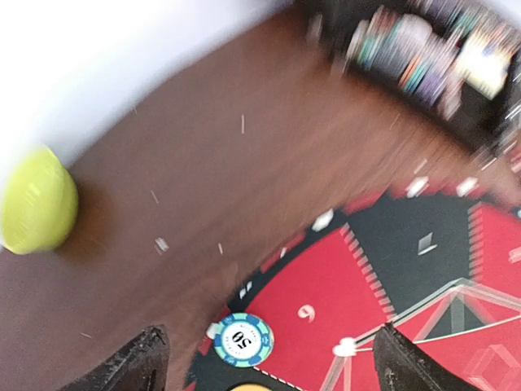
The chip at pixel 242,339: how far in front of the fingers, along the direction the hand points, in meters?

0.056 meters

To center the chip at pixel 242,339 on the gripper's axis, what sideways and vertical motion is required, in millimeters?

20 millimeters to the left, 73 millimeters down

